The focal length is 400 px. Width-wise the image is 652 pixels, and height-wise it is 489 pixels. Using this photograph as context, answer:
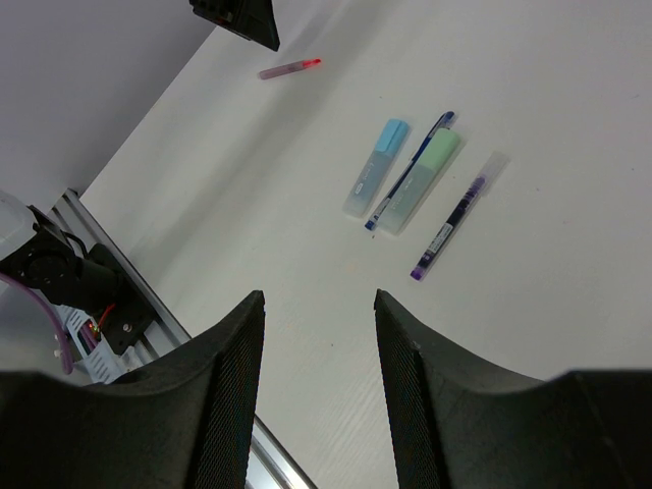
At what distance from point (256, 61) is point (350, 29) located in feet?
0.529

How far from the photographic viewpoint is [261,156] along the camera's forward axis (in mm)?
524

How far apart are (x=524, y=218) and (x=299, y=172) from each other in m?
0.255

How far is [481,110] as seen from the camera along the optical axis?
1.311 feet

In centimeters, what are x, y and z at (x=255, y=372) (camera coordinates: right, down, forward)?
(-2.2, 4.0, 12.5)

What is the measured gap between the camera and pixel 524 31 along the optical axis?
1.358 feet

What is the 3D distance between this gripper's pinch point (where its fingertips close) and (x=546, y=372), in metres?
0.225

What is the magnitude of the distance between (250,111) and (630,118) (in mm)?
446

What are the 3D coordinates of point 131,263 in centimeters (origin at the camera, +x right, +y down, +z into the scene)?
(-27.2, 2.5, 56.1)

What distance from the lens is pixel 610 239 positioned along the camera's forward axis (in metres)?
0.301

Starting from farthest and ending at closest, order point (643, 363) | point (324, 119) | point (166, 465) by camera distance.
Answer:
point (324, 119)
point (643, 363)
point (166, 465)

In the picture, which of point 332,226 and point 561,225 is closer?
point 561,225

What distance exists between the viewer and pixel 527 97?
0.382 metres

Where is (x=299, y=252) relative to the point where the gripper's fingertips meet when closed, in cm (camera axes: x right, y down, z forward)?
(-2.5, -1.4, 28.4)

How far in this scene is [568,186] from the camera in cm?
33.1

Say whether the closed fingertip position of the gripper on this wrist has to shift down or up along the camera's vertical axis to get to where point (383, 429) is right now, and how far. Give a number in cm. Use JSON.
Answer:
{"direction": "down", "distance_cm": 12.8}

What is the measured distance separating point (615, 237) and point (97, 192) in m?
0.731

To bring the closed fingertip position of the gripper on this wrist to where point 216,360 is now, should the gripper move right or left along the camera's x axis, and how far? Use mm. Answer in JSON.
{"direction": "left", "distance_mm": 21}

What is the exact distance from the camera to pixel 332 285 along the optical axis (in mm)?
397

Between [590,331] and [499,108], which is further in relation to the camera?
[499,108]

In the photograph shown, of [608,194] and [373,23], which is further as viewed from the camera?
[373,23]

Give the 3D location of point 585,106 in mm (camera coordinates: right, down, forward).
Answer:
(234, -125, 352)

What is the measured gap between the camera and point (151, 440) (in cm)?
5.5

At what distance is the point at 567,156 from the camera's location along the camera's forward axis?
1.120 feet

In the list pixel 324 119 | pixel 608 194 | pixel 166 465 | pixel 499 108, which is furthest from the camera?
pixel 324 119

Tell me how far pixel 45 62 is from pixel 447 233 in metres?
0.681

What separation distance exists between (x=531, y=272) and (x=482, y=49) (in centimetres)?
26.0
